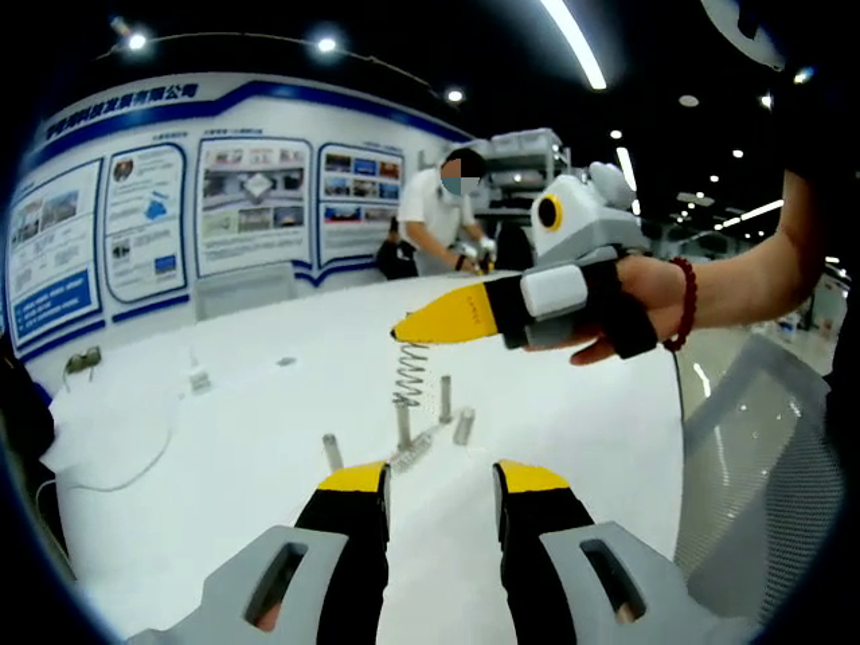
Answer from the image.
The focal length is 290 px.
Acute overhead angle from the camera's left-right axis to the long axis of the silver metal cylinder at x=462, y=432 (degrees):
73°
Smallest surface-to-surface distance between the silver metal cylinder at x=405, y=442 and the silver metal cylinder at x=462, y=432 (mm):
45 mm
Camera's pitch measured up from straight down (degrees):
73°
